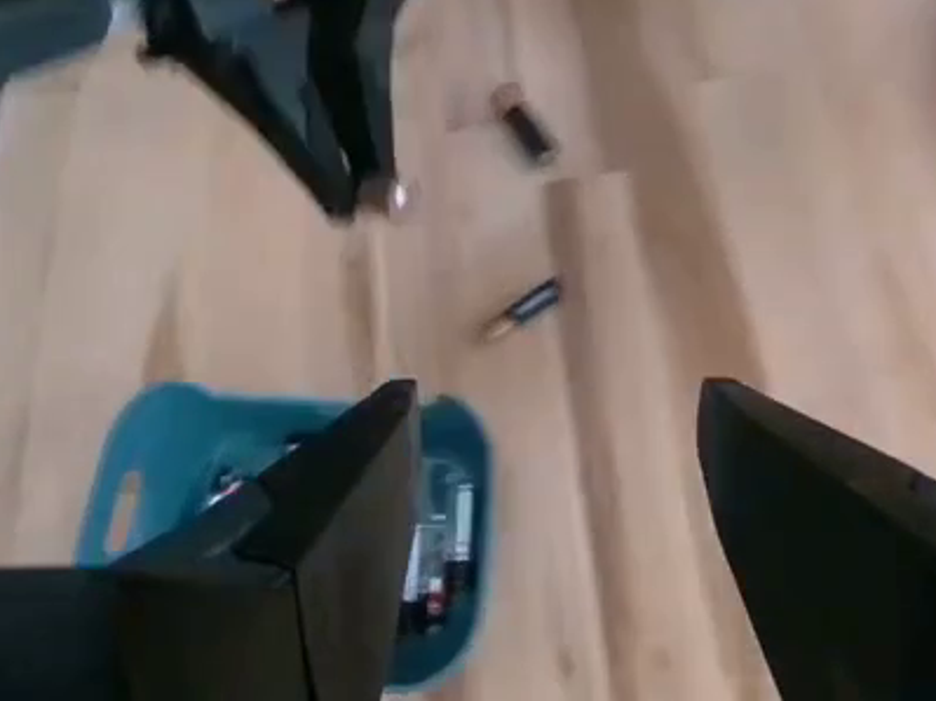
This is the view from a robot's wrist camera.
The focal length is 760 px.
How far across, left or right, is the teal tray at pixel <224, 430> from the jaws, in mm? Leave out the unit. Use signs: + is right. -134
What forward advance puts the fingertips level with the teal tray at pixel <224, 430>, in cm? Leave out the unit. 20
